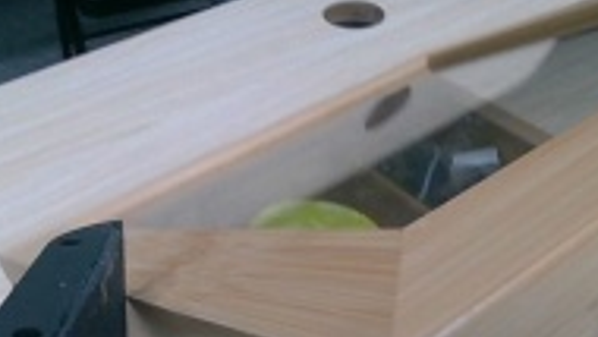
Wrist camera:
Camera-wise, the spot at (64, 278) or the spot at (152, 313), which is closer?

the spot at (64, 278)

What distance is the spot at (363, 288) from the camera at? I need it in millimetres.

81 millimeters

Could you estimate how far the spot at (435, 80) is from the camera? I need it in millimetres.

345 millimeters

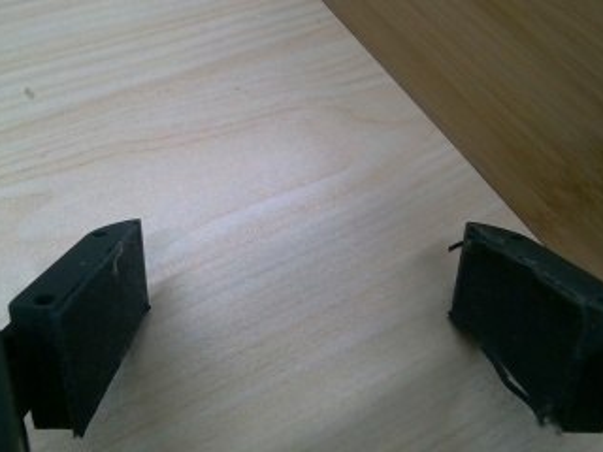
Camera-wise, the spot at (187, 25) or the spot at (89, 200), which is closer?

the spot at (89, 200)

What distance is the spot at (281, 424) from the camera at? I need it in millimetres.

88 millimeters

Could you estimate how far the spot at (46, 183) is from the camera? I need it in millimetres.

113 millimeters

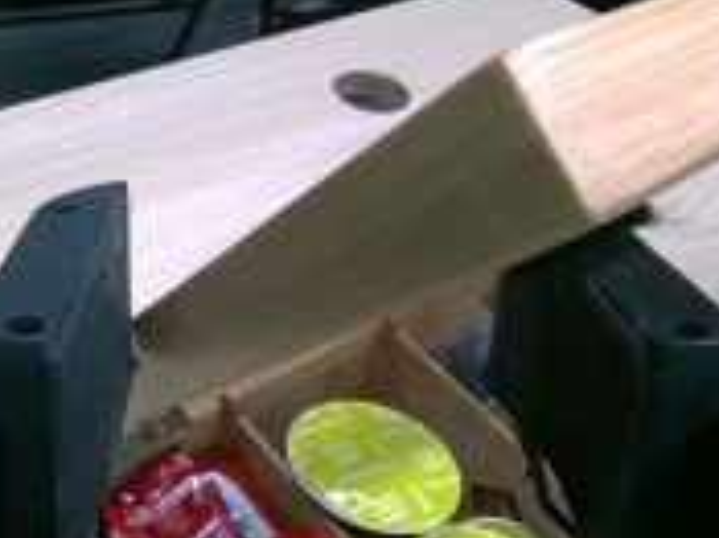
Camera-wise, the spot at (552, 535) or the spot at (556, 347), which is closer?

the spot at (556, 347)

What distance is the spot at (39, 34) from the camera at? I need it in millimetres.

1731 millimeters

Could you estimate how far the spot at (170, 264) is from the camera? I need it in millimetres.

422 millimeters

